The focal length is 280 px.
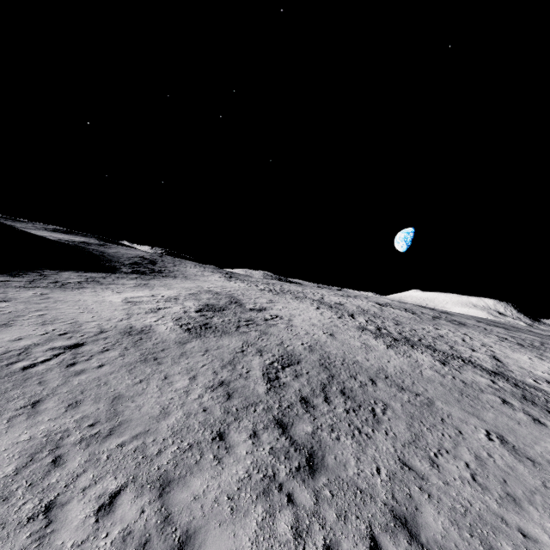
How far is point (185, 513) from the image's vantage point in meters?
6.00

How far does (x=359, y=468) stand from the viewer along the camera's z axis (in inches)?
319

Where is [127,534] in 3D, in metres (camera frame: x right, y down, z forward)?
(-2.89, 5.10, 5.40)

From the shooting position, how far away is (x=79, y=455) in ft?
23.0

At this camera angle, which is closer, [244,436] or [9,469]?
[9,469]

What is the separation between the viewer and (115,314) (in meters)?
19.0

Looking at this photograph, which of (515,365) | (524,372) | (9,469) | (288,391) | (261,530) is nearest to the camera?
(261,530)

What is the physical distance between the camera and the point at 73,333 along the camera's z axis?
14.2 m

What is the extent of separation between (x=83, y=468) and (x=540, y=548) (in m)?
11.0

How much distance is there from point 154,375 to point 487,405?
1585 centimetres

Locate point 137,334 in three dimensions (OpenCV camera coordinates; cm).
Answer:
(-775, 338, 1555)

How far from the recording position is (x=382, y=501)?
23.3ft

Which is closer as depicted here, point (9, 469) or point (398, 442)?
point (9, 469)

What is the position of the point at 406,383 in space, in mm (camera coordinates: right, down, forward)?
(7090, 5843, 14781)

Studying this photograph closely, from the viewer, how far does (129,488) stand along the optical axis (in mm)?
6348

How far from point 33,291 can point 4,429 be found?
1952 centimetres

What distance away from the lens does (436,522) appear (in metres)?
6.73

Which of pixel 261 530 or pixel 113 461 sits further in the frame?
pixel 113 461

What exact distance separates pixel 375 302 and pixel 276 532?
57992 millimetres

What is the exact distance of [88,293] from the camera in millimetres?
25219

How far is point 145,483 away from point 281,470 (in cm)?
344

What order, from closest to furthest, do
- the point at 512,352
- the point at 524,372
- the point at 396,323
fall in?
1. the point at 524,372
2. the point at 512,352
3. the point at 396,323

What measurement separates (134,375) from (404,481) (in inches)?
398
